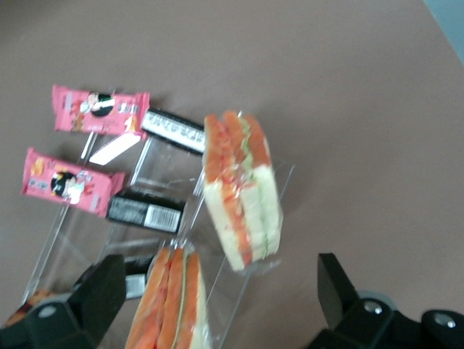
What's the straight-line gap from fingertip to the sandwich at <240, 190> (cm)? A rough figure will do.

7 centimetres

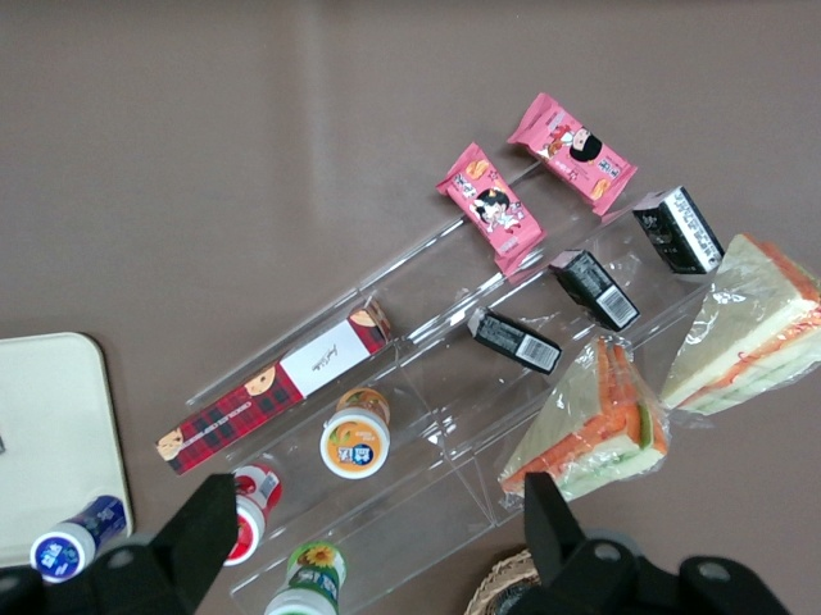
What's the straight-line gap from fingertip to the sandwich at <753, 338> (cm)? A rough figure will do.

30 centimetres

